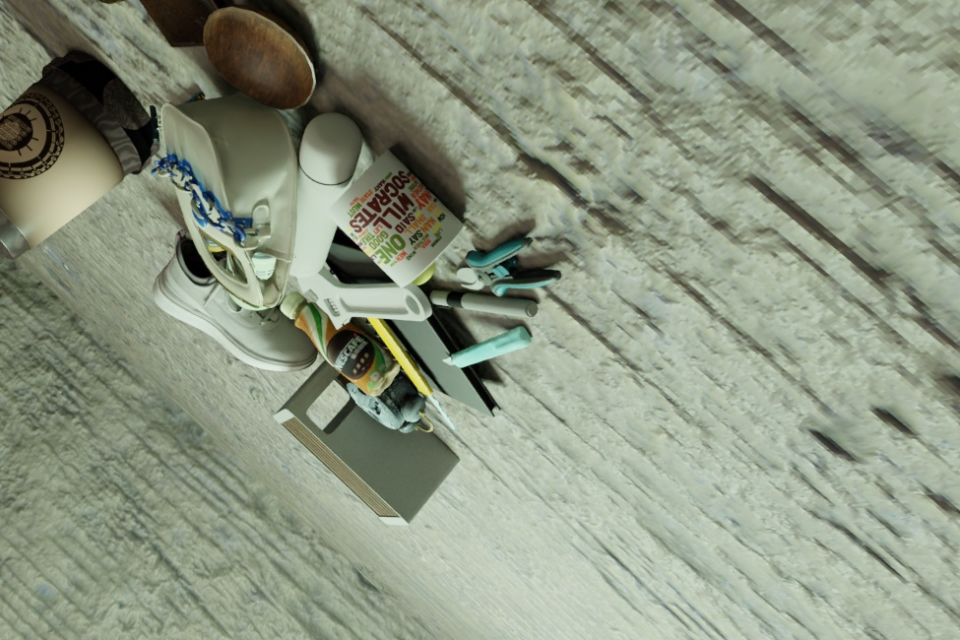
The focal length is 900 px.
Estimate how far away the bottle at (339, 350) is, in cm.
112.4
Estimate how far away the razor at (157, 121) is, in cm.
99.2
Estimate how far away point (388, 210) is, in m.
0.732
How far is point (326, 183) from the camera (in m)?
0.814
